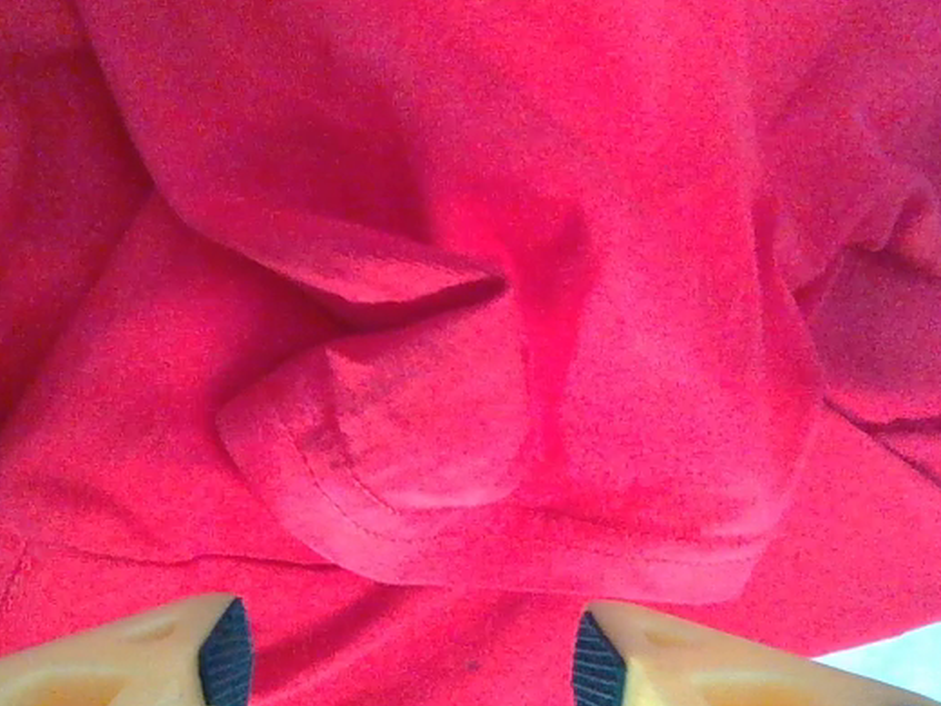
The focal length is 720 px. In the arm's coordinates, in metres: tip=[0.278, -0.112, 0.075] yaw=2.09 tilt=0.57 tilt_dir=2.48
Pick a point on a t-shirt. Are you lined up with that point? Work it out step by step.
T-shirt: pixel (437, 205)
Where the gripper would land: (297, 516)
Gap right in the picture ~ 0.029 m
Gap up in the picture ~ 0.054 m
Picture right, in the arm's axes = (cos(yaw), sin(yaw)) = (cos(2.09), sin(2.09)) = (-0.496, 0.868)
Picture up, in the arm's axes = (-sin(yaw), cos(yaw)) = (-0.868, -0.496)
Move = gap right * picture right + gap up * picture up = 0.029 * (-0.496, 0.868) + 0.054 * (-0.868, -0.496) = (-0.061, -0.002) m
New position = tip + move = (0.278, -0.112) + (-0.061, -0.002) = (0.217, -0.114) m
Length of the move = sqrt((-0.061)**2 + (-0.002)**2) = 0.061 m
Lined up (within 0.02 m)? 0.061 >= 0.02, so no
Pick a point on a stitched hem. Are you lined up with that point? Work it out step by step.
Stitched hem: pixel (382, 495)
Where the gripper would land: (297, 516)
Gap right in the picture ~ 0.013 m
Gap up in the picture ~ 0.004 m
Picture right, in the arm's axes = (cos(yaw), sin(yaw)) = (cos(2.09), sin(2.09)) = (-0.496, 0.868)
Picture up, in the arm's axes = (-sin(yaw), cos(yaw)) = (-0.868, -0.496)
Move = gap right * picture right + gap up * picture up = 0.013 * (-0.496, 0.868) + 0.004 * (-0.868, -0.496) = (-0.010, 0.009) m
New position = tip + move = (0.278, -0.112) + (-0.010, 0.009) = (0.268, -0.103) m
Length of the move = sqrt((-0.010)**2 + 0.009**2) = 0.013 m
Lined up (within 0.02 m)? 0.013 < 0.02, so yes
